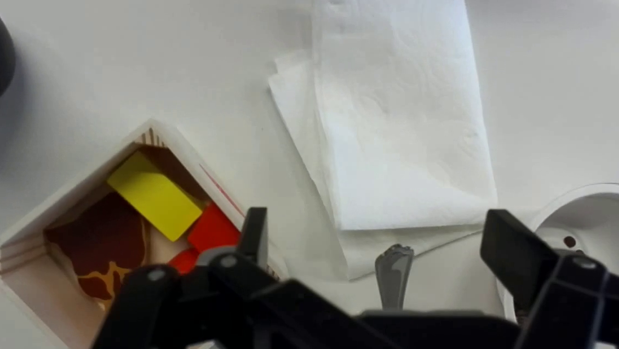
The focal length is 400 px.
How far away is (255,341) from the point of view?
3.84 inches

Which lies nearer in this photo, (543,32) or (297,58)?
(297,58)

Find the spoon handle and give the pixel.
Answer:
(393, 277)

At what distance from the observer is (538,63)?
0.34 m

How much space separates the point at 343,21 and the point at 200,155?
143 mm

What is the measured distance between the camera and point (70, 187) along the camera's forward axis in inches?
9.11

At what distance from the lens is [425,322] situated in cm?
9.3

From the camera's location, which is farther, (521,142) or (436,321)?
(521,142)

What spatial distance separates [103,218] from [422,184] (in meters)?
0.23

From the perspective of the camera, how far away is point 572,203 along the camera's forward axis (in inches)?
12.55

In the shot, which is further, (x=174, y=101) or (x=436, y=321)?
(x=174, y=101)

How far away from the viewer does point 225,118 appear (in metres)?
0.30

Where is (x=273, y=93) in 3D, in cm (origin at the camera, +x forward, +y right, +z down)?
(29.7, -2.7, -6.0)

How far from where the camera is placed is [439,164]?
31.5 centimetres

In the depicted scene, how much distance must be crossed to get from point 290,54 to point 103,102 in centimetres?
14.0

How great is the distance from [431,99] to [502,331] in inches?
9.56

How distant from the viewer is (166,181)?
0.27 meters

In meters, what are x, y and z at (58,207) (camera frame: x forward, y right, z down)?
(0.249, -0.158, 0.021)
